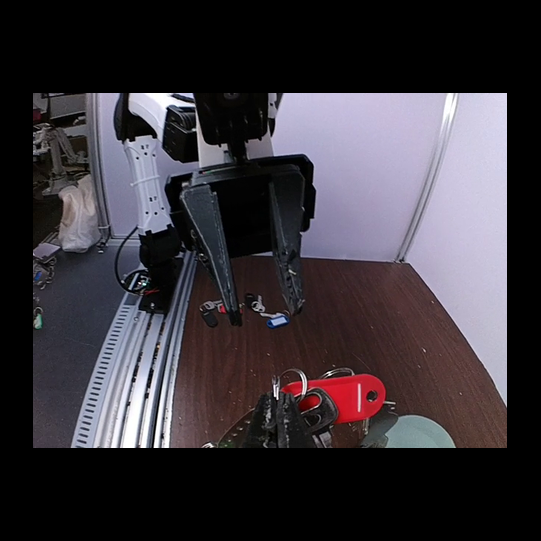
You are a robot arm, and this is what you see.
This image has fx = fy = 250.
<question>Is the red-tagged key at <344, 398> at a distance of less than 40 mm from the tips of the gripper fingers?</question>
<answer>Yes</answer>
